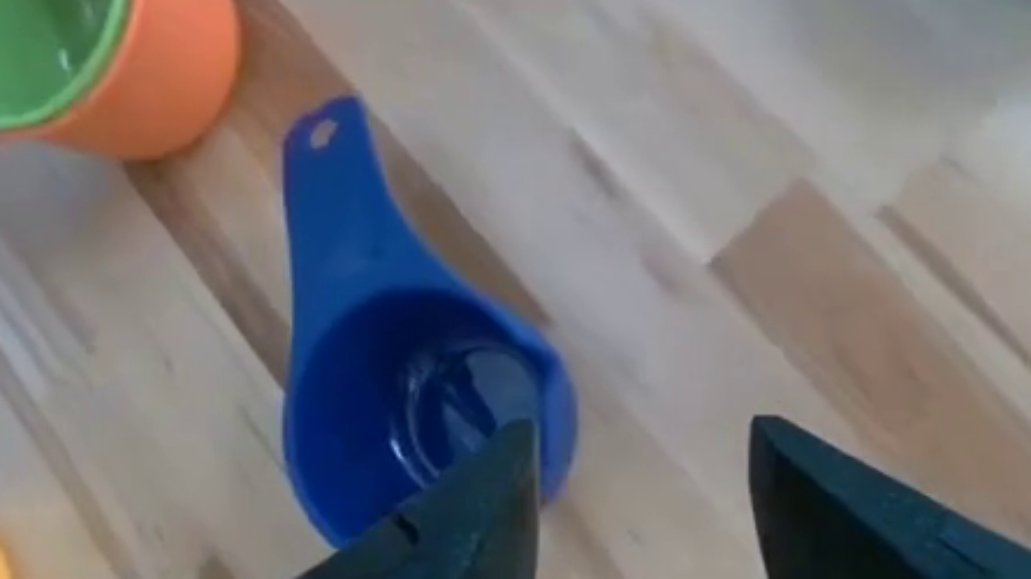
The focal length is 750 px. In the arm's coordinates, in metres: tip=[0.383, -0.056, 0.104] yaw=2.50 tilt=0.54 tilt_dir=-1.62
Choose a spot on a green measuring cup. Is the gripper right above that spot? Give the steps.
Green measuring cup: pixel (15, 24)
Where the gripper would land: (743, 415)
Offset right in the picture: about -0.235 m
Offset up in the picture: about 0.130 m
Picture right, in the arm's axes = (cos(yaw), sin(yaw)) = (cos(2.50), sin(2.50)) = (-0.801, 0.598)
Picture up, in the arm's axes = (-sin(yaw), cos(yaw)) = (-0.598, -0.801)
Move = offset right * picture right + offset up * picture up = -0.235 * (-0.801, 0.598) + 0.130 * (-0.598, -0.801) = (0.110, -0.245) m
Target = tip + move = (0.383, -0.056) + (0.110, -0.245) = (0.493, -0.301) m
Distance to move = sqrt(0.110^2 + (-0.245)^2) = 0.269 m
Lined up (within 0.02 m)? 0.269 >= 0.02, so no
